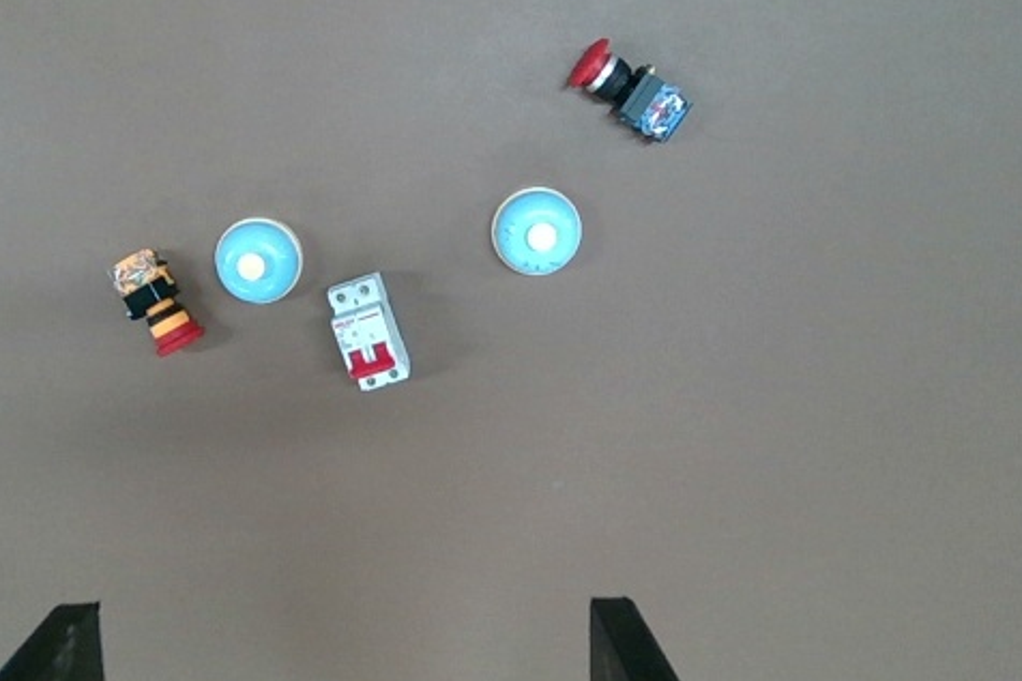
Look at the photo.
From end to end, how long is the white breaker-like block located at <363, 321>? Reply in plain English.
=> 74 millimetres or so.
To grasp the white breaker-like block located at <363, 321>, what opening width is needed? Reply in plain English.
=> My estimate is 43 millimetres.
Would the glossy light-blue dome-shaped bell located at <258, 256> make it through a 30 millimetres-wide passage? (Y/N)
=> N
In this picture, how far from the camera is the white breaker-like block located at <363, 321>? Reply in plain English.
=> 568 millimetres.
